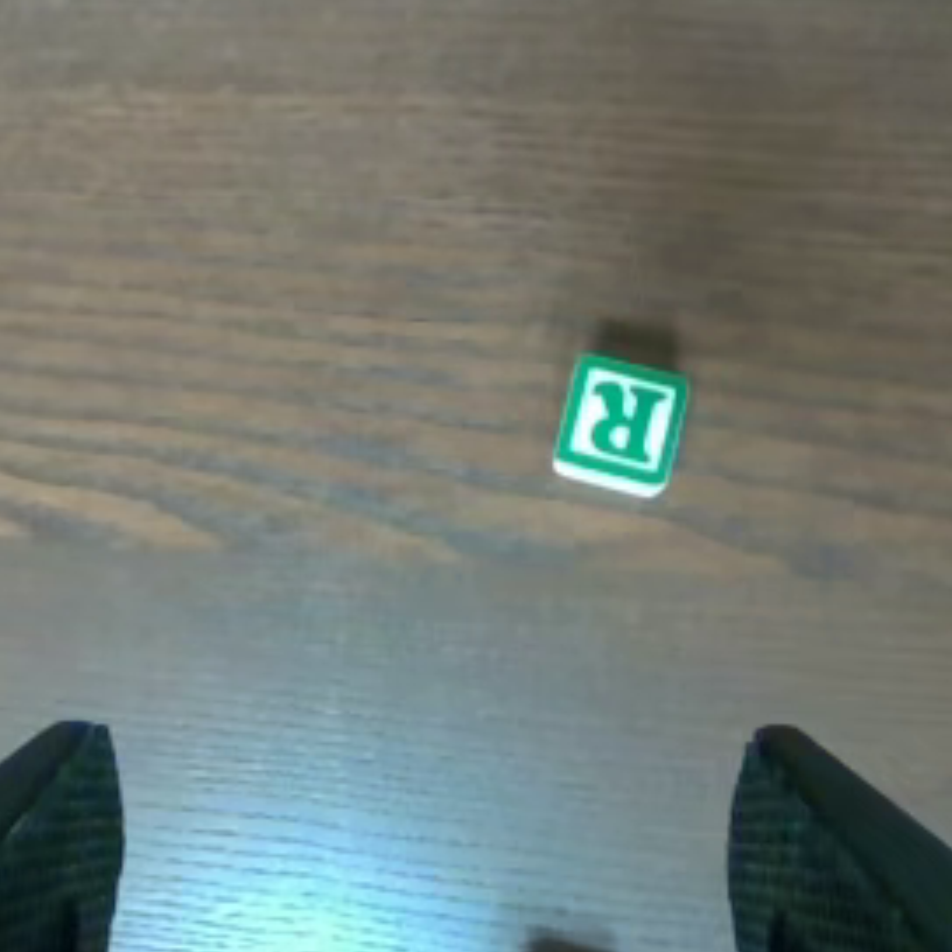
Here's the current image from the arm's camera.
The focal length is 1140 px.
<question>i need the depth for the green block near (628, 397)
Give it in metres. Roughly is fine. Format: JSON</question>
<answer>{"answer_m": 0.29}</answer>
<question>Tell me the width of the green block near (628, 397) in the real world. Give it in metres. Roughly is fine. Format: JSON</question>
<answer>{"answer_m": 0.03}</answer>
